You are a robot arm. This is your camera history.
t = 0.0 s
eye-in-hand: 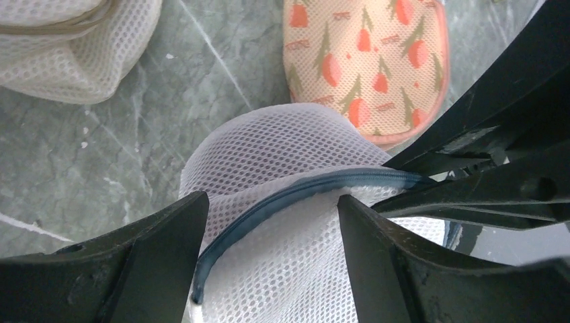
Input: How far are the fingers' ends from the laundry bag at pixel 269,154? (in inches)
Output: Approximately 1.3 inches.
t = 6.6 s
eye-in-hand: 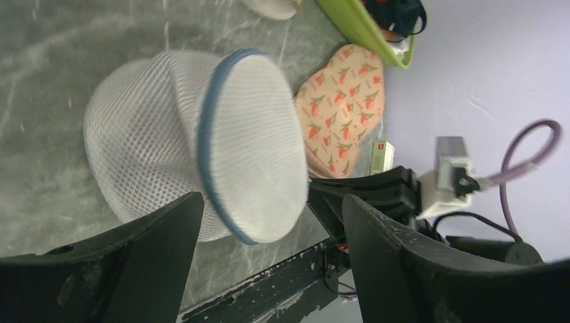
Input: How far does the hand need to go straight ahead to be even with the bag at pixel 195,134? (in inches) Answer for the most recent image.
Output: Approximately 2.0 inches.
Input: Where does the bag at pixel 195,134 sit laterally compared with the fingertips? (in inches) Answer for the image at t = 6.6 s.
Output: Left 2.0 inches.
